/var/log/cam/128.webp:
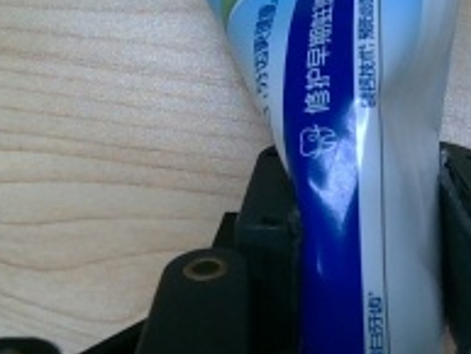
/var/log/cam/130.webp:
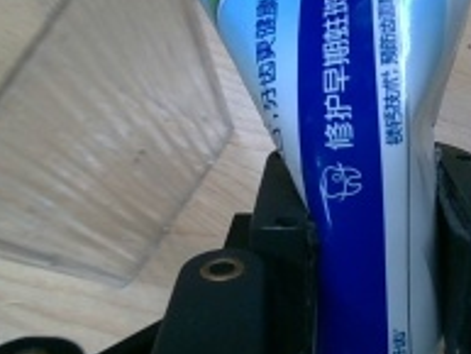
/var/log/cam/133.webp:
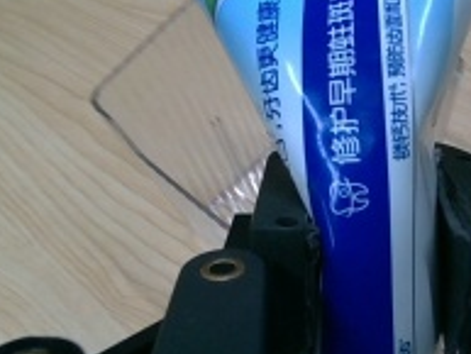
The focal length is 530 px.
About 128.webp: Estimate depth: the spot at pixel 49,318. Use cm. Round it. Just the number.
12
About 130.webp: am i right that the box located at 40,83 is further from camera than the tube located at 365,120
Yep
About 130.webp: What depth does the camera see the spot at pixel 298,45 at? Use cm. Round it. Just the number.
8
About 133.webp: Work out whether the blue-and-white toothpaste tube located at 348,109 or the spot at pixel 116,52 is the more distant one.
spot at pixel 116,52
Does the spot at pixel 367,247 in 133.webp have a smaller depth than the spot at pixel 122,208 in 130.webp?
Yep
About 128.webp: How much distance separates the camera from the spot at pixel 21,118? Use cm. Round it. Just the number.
13
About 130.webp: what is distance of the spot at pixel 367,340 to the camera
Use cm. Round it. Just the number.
8
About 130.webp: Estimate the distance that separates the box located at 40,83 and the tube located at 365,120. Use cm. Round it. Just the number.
7
